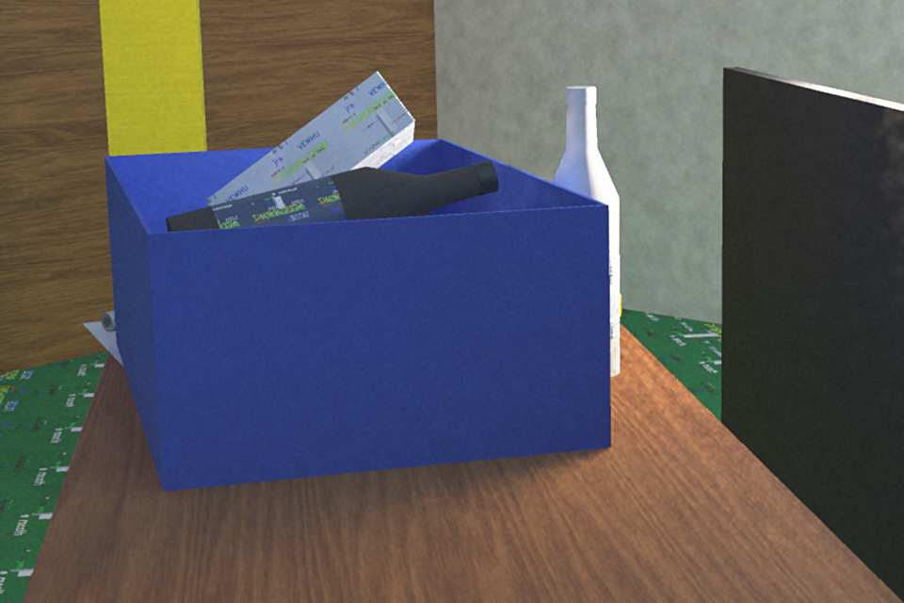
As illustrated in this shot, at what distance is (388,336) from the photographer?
4.930ft

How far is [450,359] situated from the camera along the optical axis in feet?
4.989

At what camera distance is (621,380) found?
182.0cm

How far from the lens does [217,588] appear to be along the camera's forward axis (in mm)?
1251

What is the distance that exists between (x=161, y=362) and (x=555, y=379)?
34.6 centimetres

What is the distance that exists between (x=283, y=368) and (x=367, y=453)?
10.7 centimetres

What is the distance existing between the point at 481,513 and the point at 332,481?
0.514 ft

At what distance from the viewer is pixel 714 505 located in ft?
4.617

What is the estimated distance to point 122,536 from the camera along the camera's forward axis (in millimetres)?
1368

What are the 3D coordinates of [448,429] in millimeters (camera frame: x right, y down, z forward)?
(-3, 112, 1532)

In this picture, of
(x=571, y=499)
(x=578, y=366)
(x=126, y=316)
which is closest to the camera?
(x=571, y=499)

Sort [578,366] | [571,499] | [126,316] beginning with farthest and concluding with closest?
[126,316] → [578,366] → [571,499]

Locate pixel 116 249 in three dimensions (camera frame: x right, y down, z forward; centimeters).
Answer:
(-36.6, -5.7, 190.7)

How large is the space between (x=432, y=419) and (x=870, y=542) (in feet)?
1.686

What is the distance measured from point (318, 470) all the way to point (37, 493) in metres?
2.231

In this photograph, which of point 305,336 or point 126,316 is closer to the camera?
point 305,336

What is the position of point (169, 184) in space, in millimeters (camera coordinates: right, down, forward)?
(-327, -136, 2026)

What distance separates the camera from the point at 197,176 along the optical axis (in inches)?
80.00

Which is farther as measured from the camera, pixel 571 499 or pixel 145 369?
pixel 145 369

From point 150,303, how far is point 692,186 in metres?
3.694

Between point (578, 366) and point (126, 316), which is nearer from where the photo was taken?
point (578, 366)

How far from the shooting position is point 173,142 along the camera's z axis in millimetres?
3144

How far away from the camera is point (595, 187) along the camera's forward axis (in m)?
1.792
